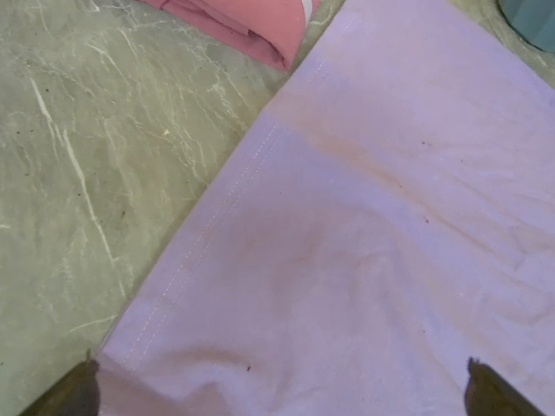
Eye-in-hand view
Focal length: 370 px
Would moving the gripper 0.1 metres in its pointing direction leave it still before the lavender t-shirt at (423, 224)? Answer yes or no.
Yes.
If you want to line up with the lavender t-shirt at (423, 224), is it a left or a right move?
That's right.
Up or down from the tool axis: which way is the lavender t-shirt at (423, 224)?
Move down.
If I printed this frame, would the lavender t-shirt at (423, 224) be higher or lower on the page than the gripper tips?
The lavender t-shirt at (423, 224) is higher in the frame.
